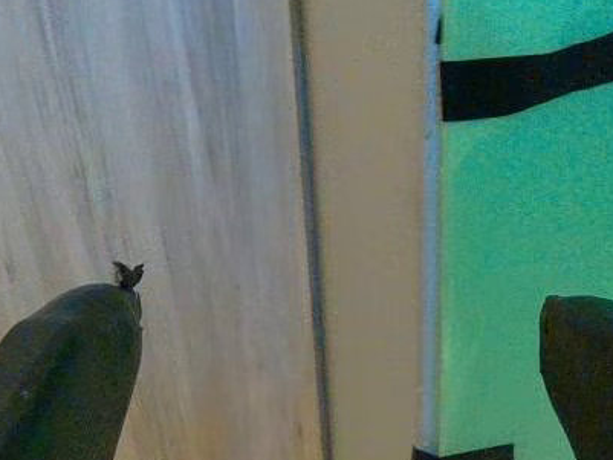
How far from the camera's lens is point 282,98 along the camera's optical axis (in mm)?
361

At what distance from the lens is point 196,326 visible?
1.346 ft

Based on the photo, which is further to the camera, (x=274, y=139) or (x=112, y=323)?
(x=274, y=139)

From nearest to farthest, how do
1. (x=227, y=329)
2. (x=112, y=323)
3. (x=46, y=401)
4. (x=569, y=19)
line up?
(x=46, y=401), (x=112, y=323), (x=569, y=19), (x=227, y=329)

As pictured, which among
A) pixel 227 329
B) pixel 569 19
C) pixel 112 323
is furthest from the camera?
pixel 227 329

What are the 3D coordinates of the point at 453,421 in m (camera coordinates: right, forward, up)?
(0.059, 0.248, -0.077)

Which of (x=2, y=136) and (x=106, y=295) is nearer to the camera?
(x=106, y=295)

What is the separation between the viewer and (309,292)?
1.388ft

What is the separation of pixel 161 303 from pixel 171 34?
16.5cm

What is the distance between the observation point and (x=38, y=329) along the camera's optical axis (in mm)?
75

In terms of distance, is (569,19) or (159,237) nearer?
(569,19)

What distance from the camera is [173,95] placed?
0.344 meters

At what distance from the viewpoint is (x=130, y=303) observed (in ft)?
0.314

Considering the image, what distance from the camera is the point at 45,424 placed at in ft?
0.210

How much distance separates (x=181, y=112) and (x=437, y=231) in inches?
7.42

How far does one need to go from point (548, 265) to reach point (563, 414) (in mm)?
141

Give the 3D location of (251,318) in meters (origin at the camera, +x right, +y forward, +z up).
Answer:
(-0.037, 0.419, -0.060)

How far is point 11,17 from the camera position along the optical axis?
308 millimetres

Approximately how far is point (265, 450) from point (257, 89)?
27.2cm

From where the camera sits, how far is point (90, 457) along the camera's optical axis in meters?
0.078

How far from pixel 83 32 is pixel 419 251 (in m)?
0.211

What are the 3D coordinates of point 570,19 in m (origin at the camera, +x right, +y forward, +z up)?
(0.080, 0.192, 0.064)

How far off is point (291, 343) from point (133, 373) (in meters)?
0.343
